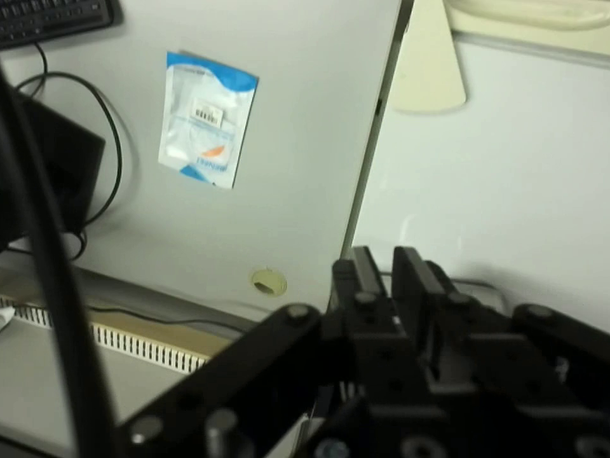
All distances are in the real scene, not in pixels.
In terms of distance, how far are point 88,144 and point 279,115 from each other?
1.145ft

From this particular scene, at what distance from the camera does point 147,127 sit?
729 millimetres

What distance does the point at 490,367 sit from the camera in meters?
0.095

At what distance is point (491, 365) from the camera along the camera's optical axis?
9.5 centimetres

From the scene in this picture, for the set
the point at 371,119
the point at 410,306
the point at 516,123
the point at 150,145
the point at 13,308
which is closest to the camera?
the point at 410,306

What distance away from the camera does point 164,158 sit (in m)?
0.751

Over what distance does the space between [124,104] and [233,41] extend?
22.2 cm

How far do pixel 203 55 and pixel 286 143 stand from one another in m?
0.164

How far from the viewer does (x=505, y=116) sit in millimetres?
489

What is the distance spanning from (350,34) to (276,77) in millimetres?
113

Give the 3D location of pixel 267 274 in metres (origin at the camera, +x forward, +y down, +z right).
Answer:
(0.819, 0.080, -0.066)

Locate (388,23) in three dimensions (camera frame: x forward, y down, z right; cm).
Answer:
(53.7, -23.6, 9.6)

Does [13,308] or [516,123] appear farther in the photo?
[13,308]

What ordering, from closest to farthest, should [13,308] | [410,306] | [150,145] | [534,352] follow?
1. [534,352]
2. [410,306]
3. [150,145]
4. [13,308]

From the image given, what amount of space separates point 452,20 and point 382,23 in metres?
0.103

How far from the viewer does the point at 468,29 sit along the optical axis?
0.456 m

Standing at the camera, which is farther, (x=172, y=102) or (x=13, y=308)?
(x=13, y=308)

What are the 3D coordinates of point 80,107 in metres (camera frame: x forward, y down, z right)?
(0.749, -0.195, -0.362)

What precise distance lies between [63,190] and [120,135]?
0.181 meters

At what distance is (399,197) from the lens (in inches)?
22.18

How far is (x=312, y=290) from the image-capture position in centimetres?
81.6

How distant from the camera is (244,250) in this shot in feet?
2.662

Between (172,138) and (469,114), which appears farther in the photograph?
(172,138)
